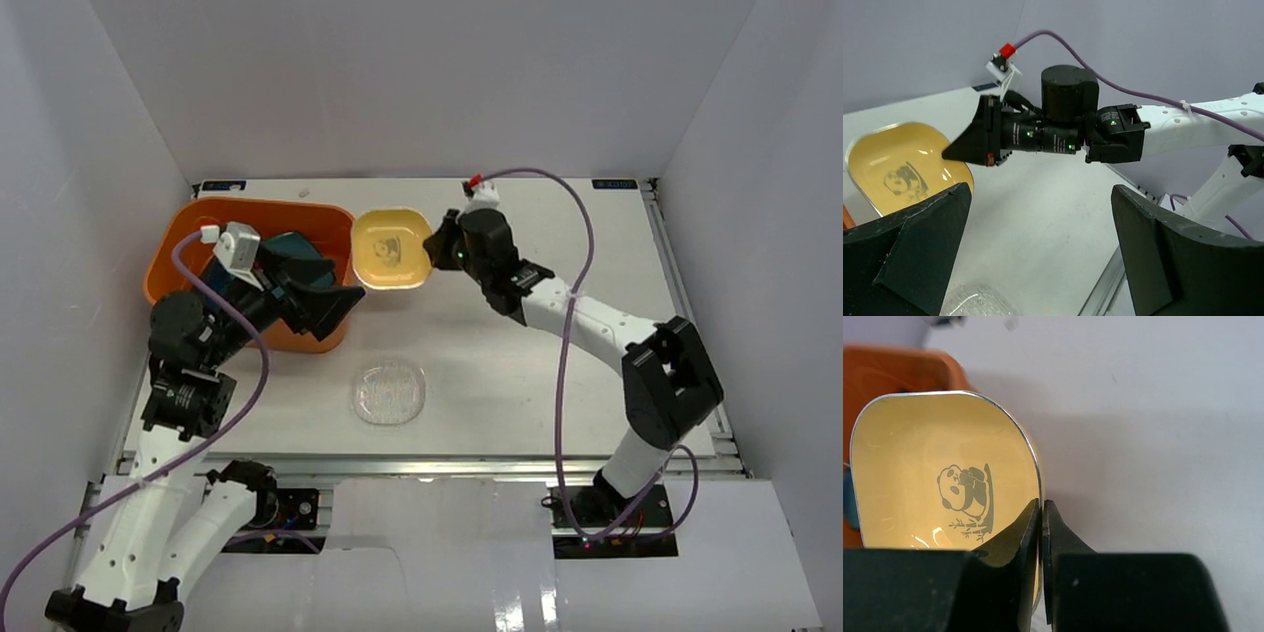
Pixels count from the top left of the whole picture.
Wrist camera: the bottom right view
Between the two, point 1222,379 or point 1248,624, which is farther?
point 1222,379

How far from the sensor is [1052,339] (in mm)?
434

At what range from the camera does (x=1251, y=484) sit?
258mm

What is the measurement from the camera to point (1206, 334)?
31.9cm

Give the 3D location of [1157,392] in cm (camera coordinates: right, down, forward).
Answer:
(13.1, -10.2, 32.8)

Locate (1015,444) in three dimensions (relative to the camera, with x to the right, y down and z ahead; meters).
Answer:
(-0.024, -0.018, 0.167)

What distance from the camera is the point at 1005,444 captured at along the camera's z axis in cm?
17.0

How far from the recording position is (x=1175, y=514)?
0.926ft

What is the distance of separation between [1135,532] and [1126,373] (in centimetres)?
20.9

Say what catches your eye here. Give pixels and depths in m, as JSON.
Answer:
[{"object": "small yellow square plate", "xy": [939, 474], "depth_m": 0.192}]

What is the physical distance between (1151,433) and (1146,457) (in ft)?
0.104

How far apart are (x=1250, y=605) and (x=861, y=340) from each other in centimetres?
79.5

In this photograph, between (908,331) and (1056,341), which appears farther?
(908,331)

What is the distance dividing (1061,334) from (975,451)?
1.093 ft

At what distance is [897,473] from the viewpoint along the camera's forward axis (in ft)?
0.640

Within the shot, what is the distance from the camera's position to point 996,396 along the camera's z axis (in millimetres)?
459

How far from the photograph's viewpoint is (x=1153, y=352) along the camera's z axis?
1.130ft

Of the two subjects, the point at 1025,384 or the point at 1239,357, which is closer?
the point at 1239,357
